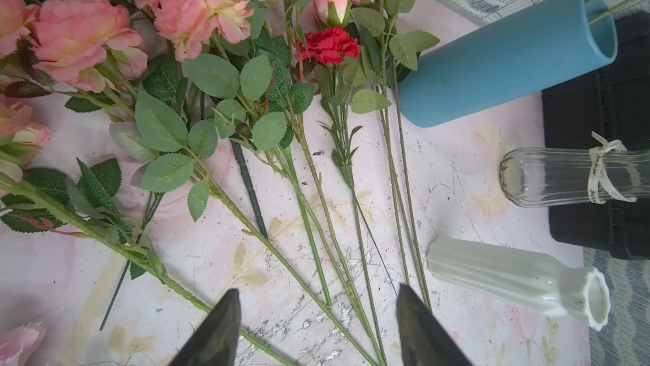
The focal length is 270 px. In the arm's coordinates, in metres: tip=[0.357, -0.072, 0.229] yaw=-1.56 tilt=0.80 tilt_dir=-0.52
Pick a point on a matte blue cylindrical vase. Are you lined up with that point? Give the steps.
Matte blue cylindrical vase: at (542, 46)
Spot straight below the gripper: (223, 238)
Gap right in the picture ~ 0.241 m
Gap up in the picture ~ 0.166 m
Picture right, in the arm's axes = (cos(yaw), sin(yaw)) = (cos(-1.56), sin(-1.56)) = (0.011, -1.000)
Picture up, in the arm's axes = (-sin(yaw), cos(yaw)) = (1.000, 0.011)
Move = gap right * picture right + gap up * picture up = 0.241 * (0.011, -1.000) + 0.166 * (1.000, 0.011) = (0.169, -0.239) m
New position = tip + move = (0.357, -0.072) + (0.169, -0.239) = (0.526, -0.311) m
Distance to move = sqrt(0.169**2 + (-0.239)**2) = 0.293 m
Lined up (within 0.02 m)? 0.293 >= 0.02, so no
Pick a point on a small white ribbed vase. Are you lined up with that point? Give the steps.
Small white ribbed vase: at (523, 277)
Spot straight below the gripper: (223, 238)
Gap right in the picture ~ 0.287 m
Gap up in the picture ~ -0.039 m
Picture right, in the arm's axes = (cos(yaw), sin(yaw)) = (cos(-1.56), sin(-1.56)) = (0.011, -1.000)
Picture up, in the arm's axes = (-sin(yaw), cos(yaw)) = (1.000, 0.011)
Move = gap right * picture right + gap up * picture up = 0.287 * (0.011, -1.000) + (-0.039) * (1.000, 0.011) = (-0.036, -0.287) m
New position = tip + move = (0.357, -0.072) + (-0.036, -0.287) = (0.321, -0.359) m
Distance to move = sqrt((-0.036)**2 + (-0.287)**2) = 0.289 m
Lined up (within 0.02 m)? 0.289 >= 0.02, so no
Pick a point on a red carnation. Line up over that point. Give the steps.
Red carnation: at (331, 44)
Spot straight below the gripper: (223, 238)
Gap right in the picture ~ 0.090 m
Gap up in the picture ~ 0.193 m
Picture right, in the arm's axes = (cos(yaw), sin(yaw)) = (cos(-1.56), sin(-1.56)) = (0.011, -1.000)
Picture up, in the arm's axes = (-sin(yaw), cos(yaw)) = (1.000, 0.011)
Move = gap right * picture right + gap up * picture up = 0.090 * (0.011, -1.000) + 0.193 * (1.000, 0.011) = (0.194, -0.088) m
New position = tip + move = (0.357, -0.072) + (0.194, -0.088) = (0.551, -0.160) m
Distance to move = sqrt(0.194**2 + (-0.088)**2) = 0.213 m
Lined up already (within 0.02 m)? 0.213 >= 0.02, so no
